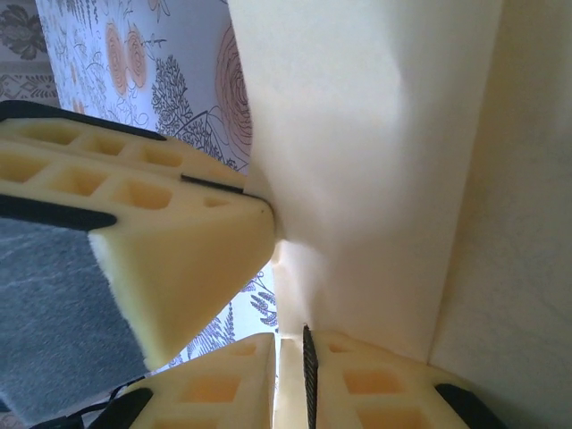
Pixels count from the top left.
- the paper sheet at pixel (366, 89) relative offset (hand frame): 0.012 m right / 0.066 m up / 0.006 m back
